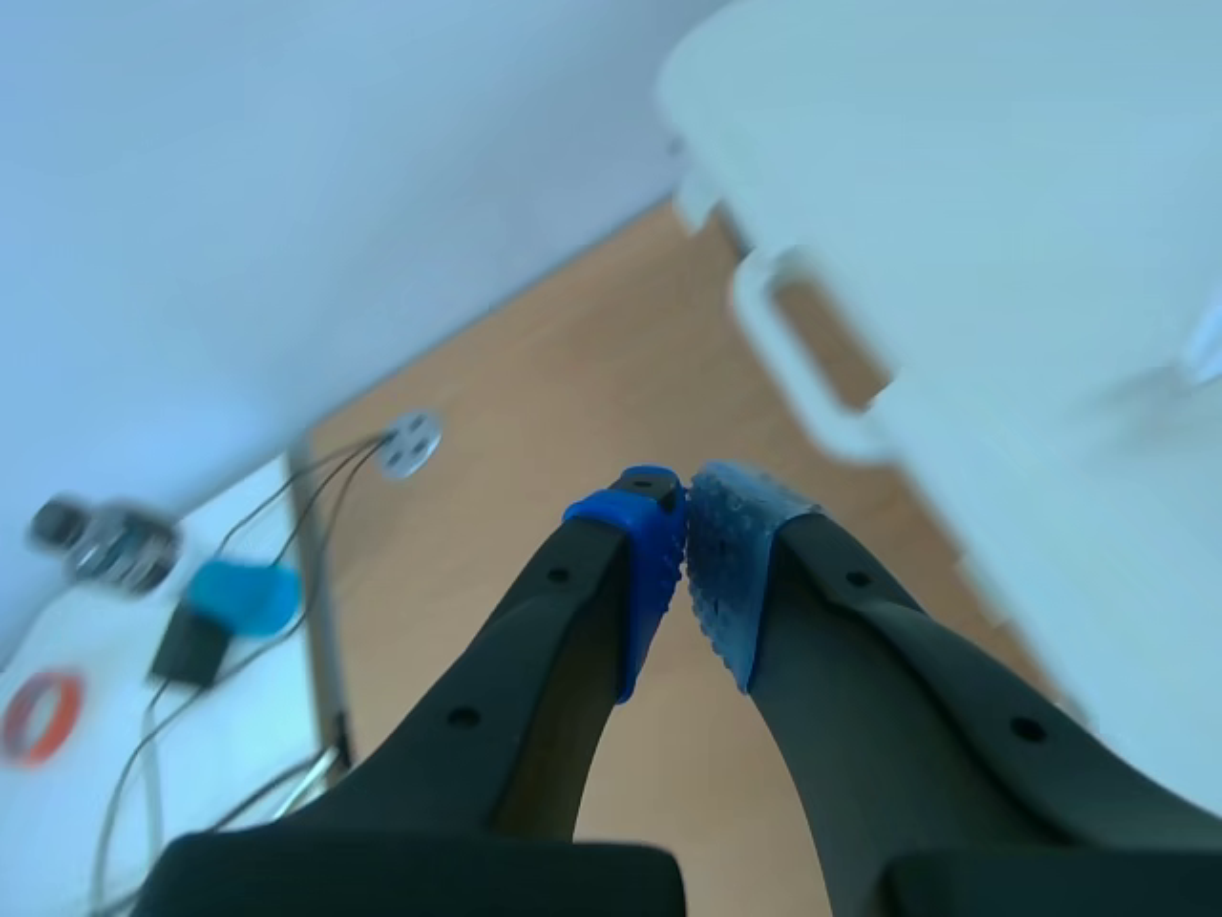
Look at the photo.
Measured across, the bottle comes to 2.6 in.
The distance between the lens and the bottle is 22.6 in.
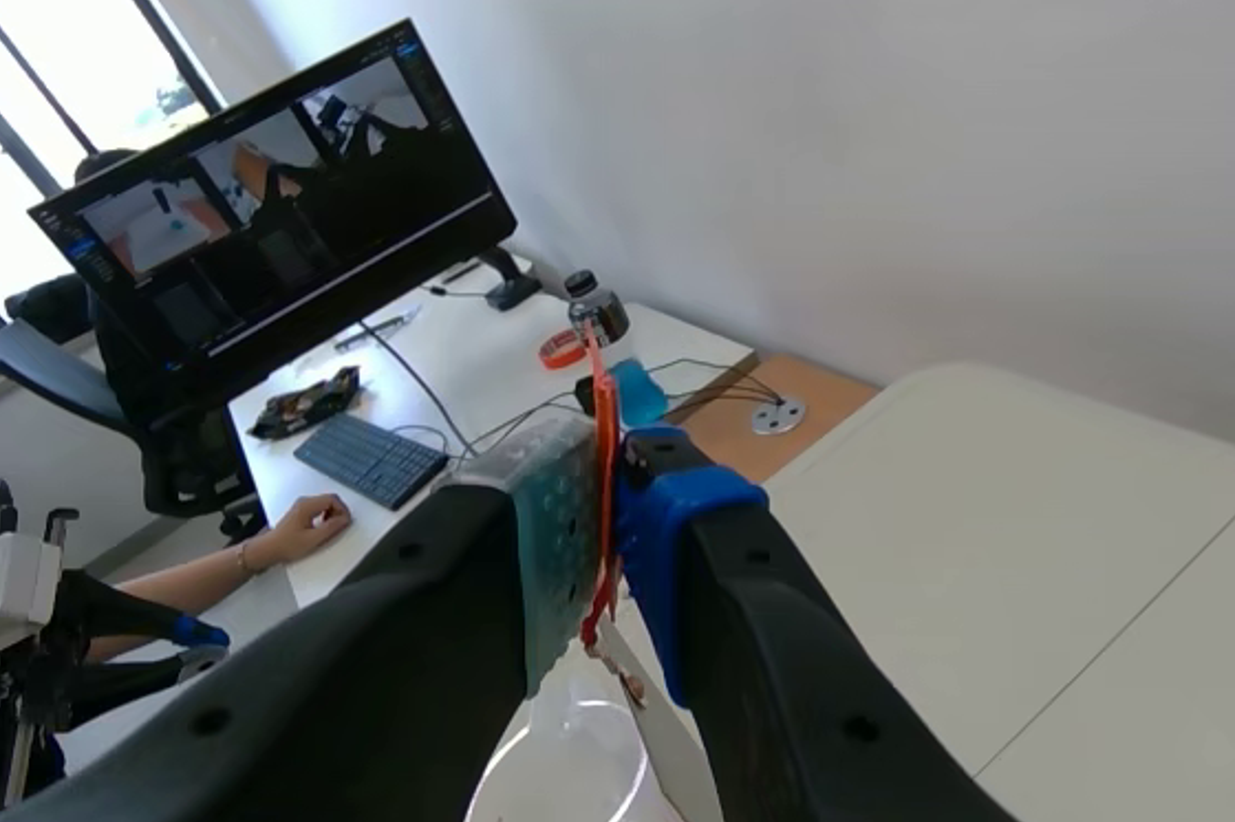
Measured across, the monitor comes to 14.0 in.
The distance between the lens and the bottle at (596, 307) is 42.5 in.
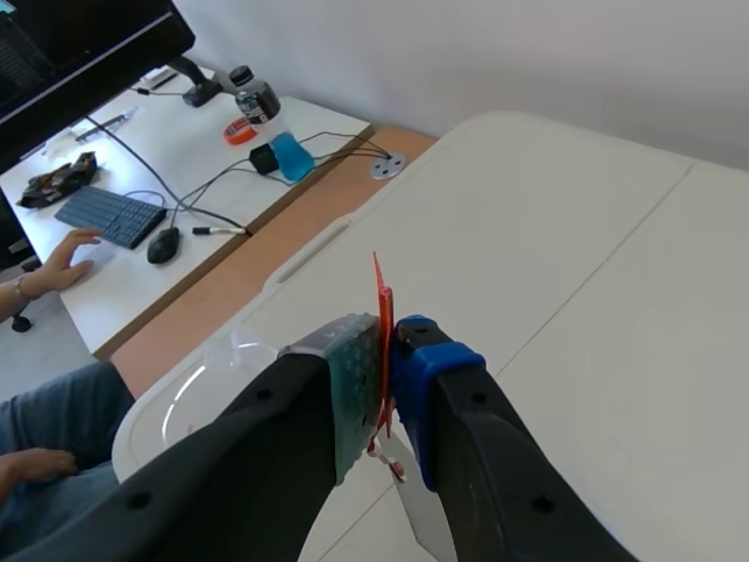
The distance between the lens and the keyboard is 46.2 in.
